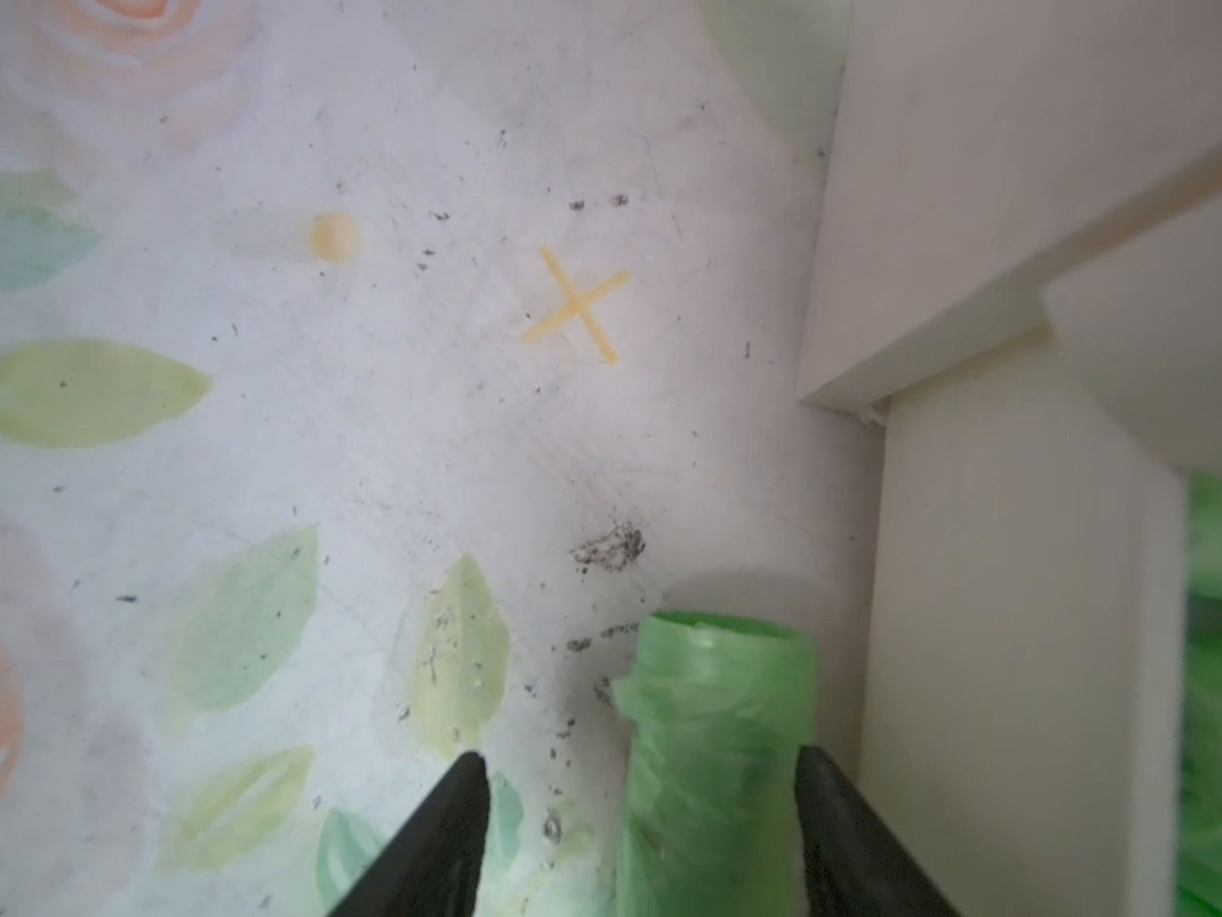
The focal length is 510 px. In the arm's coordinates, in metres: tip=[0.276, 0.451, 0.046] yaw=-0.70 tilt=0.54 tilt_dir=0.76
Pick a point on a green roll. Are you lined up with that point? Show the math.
Green roll: at (675, 861)
Spot straight below the gripper: (642, 769)
Gap right in the image ≈ 0.006 m
Gap up in the image ≈ -0.015 m
Image right, in the arm's axes = (cos(yaw), sin(yaw)) = (cos(-0.70), sin(-0.70)) = (0.765, -0.644)
Image up, in the arm's axes = (-sin(yaw), cos(yaw)) = (0.644, 0.765)
Move = gap right × image right + gap up × image up = 0.006 × (0.765, -0.644) + (-0.015) × (0.644, 0.765) = (-0.005, -0.015) m
New position = tip + move = (0.276, 0.451) + (-0.005, -0.015) = (0.271, 0.436) m
Distance to move = √((-0.005)² + (-0.015)²) = 0.016 m
Lined up (within 0.02 m)? 0.016 < 0.02, so yes
